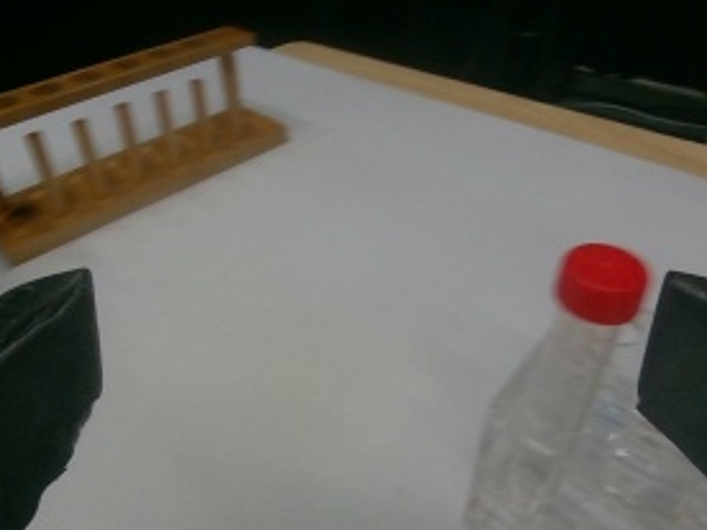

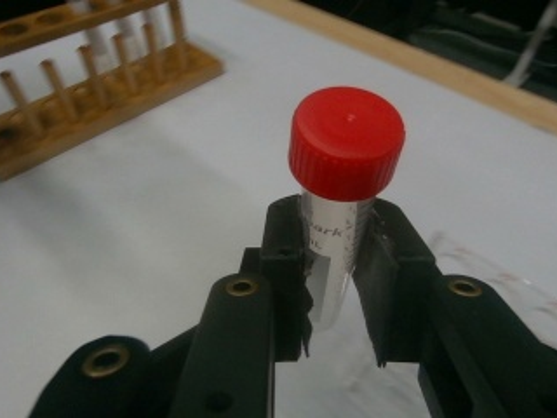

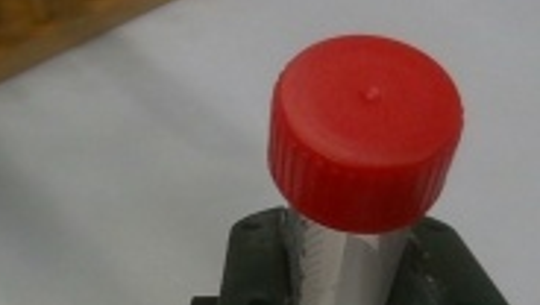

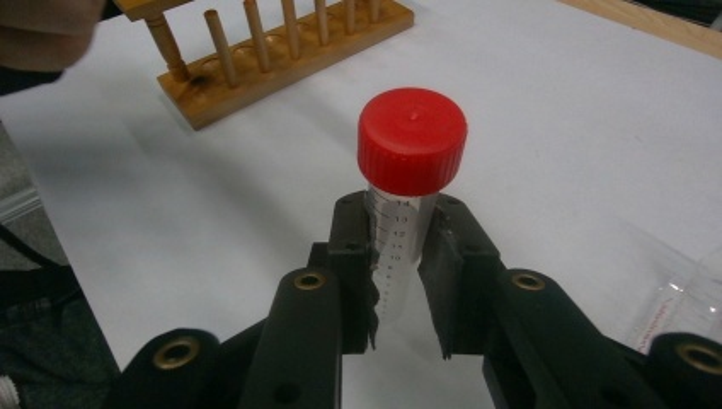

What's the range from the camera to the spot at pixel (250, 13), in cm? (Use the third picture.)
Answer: 36.2 cm
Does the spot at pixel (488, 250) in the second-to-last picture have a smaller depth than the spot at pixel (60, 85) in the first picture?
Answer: yes
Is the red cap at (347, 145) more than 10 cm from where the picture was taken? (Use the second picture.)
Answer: no
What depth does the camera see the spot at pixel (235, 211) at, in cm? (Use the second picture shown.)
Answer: 30.0 cm
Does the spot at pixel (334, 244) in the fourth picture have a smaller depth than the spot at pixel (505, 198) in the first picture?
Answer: yes
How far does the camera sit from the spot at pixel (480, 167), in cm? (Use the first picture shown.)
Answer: 43.5 cm
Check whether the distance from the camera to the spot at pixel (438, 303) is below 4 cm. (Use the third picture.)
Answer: no
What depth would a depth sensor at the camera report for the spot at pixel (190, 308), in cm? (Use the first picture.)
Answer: 31.5 cm
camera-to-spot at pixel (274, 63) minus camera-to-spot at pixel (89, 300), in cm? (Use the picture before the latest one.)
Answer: 9.6 cm
